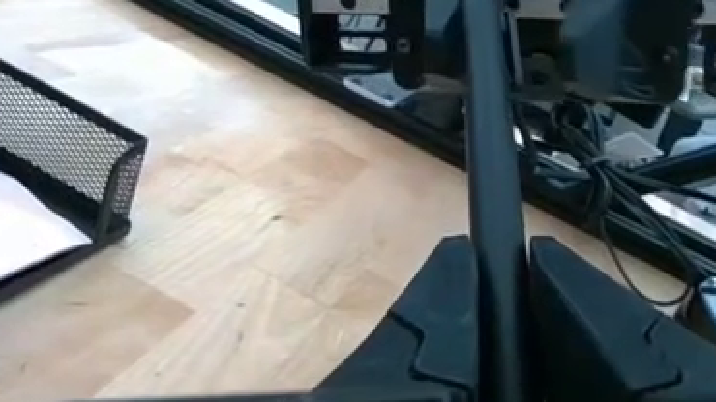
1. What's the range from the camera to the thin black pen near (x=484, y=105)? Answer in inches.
It's 5 in away.
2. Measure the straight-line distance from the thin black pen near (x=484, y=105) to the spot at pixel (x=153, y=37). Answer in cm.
Straight line: 48 cm.
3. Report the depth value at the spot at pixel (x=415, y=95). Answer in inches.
Maybe 22 in.
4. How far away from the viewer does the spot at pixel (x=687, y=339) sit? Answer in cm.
I'd estimate 7 cm.
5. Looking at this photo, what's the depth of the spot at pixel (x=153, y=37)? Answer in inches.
Roughly 21 in from the viewpoint.
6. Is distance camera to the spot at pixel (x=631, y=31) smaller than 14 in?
Yes
